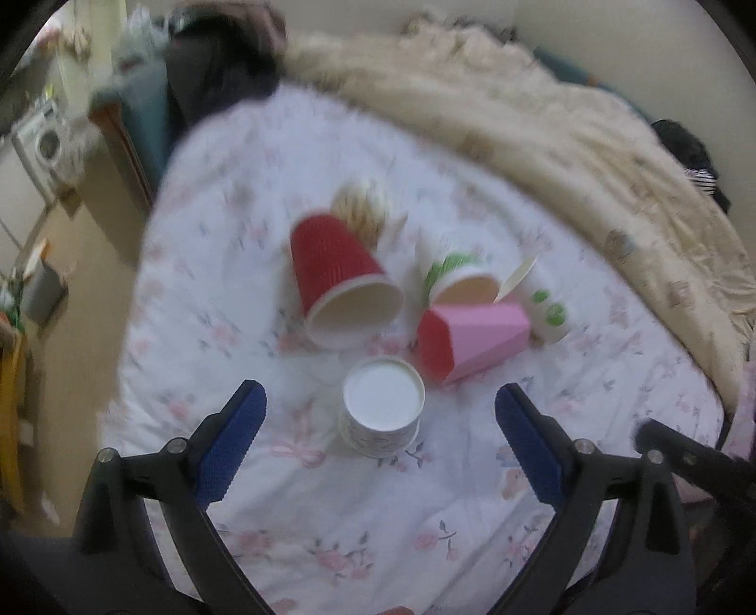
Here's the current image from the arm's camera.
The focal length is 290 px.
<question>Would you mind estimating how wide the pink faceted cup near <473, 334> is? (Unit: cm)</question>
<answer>Approx. 6.0 centimeters.</answer>
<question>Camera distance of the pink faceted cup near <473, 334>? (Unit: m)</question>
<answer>Approx. 0.225 meters.</answer>
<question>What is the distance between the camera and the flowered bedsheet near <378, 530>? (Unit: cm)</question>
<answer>Approx. 18.2 centimeters.</answer>
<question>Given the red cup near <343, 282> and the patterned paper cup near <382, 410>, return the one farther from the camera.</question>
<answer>The red cup.</answer>
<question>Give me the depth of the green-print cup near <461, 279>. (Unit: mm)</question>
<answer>Approx. 245 millimeters.</answer>
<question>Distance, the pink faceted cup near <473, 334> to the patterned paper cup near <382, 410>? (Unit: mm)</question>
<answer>Approx. 99 millimeters.</answer>
